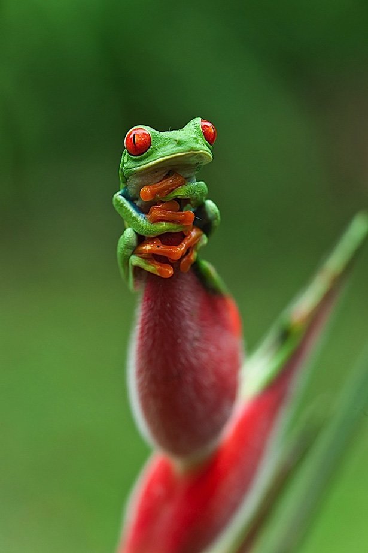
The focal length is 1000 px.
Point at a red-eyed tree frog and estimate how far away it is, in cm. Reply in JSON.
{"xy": [166, 201], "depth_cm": 20.1}
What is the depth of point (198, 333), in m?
0.231
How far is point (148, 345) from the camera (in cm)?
22.4
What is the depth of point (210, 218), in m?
0.210
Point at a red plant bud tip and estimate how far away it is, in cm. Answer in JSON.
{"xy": [185, 363], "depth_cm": 22.7}
